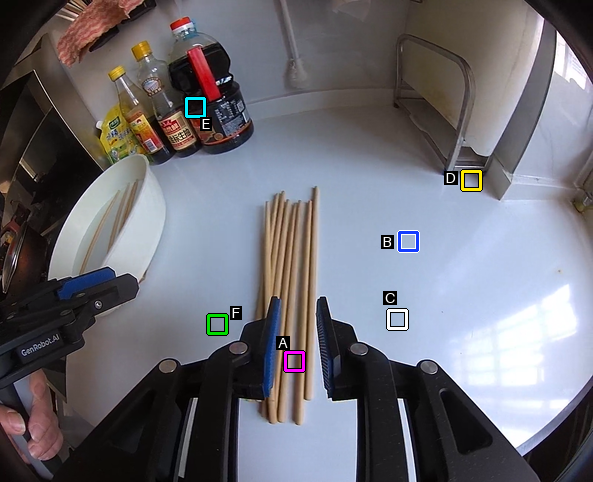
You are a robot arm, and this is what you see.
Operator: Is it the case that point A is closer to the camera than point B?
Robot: yes
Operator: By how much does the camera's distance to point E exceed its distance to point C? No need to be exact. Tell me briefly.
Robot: About 0.09 m.
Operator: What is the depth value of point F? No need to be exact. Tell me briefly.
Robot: The camera is 0.22 m from point F.
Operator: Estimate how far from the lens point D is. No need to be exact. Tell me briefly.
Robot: Roughly 0.25 m.
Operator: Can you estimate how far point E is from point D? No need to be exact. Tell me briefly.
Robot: Straight line: 0.43 m.
